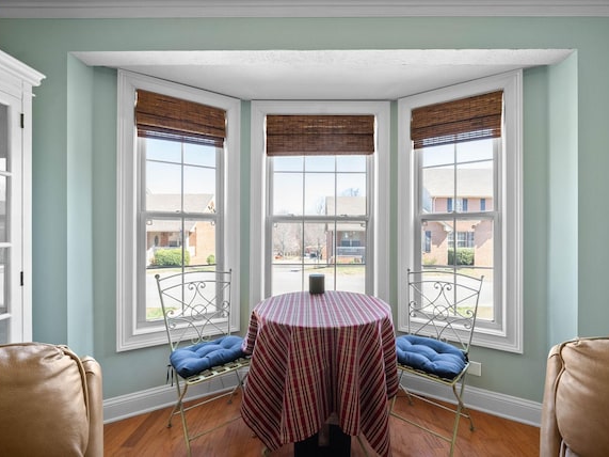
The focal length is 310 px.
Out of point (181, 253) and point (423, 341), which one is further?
point (181, 253)

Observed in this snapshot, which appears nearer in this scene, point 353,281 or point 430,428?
point 430,428

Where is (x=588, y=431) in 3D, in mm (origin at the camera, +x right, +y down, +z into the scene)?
(875, 626, 925)

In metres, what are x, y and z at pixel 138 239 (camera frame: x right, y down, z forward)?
(-1.26, 0.09, 2.43)

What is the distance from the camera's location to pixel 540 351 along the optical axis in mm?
2098

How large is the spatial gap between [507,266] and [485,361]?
2.40ft

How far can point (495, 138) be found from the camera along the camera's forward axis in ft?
7.58

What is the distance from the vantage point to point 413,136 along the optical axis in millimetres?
2605

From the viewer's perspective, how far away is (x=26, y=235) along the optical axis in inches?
68.6

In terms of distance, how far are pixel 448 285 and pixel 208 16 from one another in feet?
8.44

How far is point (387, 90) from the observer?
2.52m

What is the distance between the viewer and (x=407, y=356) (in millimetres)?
1904

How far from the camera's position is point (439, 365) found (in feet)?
5.89

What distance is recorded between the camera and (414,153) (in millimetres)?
2647

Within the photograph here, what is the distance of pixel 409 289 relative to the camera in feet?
8.51

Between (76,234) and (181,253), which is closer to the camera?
(76,234)

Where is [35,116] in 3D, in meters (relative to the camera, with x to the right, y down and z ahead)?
(-1.64, -0.68, 1.98)

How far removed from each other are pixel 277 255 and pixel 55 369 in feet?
6.11

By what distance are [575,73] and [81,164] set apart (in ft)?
10.5

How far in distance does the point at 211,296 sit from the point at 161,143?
130 centimetres

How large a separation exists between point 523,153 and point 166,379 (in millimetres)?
3095
